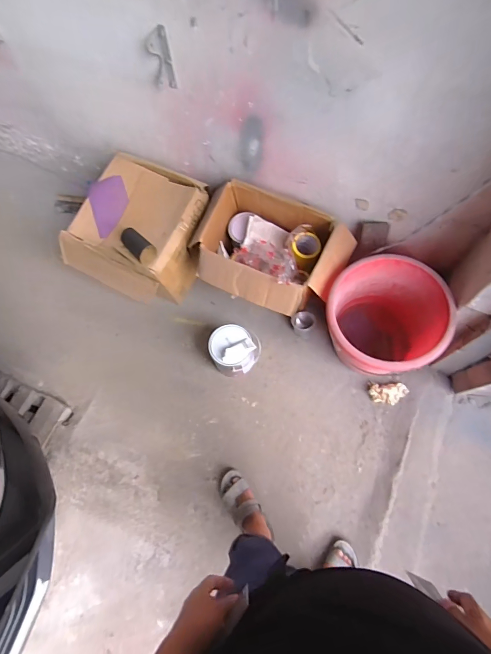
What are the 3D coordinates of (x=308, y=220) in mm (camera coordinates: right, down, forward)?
(219, -371, 1257)

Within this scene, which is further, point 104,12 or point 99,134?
point 99,134

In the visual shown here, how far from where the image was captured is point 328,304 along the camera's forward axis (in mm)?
1136

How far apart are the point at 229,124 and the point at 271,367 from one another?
0.86m

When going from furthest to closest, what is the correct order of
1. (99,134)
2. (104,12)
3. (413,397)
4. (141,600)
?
(99,134) → (413,397) → (141,600) → (104,12)

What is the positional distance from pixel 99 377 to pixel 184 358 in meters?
0.34

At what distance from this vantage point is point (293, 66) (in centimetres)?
88.4

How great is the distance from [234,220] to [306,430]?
2.739ft

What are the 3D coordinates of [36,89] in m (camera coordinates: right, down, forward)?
(-0.802, -0.912, 1.378)

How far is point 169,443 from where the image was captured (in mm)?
1325

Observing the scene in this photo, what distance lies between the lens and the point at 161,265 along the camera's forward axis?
4.121 feet

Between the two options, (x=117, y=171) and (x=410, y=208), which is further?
(x=117, y=171)

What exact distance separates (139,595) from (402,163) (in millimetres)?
1550

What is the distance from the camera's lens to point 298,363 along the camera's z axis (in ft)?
4.66

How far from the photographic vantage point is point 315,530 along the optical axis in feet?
4.00

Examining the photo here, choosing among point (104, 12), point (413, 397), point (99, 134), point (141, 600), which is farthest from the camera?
point (99, 134)

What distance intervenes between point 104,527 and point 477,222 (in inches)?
60.72

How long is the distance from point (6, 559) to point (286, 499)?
0.82 metres

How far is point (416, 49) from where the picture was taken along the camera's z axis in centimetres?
74.5

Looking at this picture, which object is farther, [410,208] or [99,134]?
[99,134]

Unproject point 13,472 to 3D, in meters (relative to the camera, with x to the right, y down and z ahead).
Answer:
(-0.590, 0.371, 0.912)

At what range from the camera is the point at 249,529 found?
1.12m

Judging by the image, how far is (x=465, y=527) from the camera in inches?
49.46
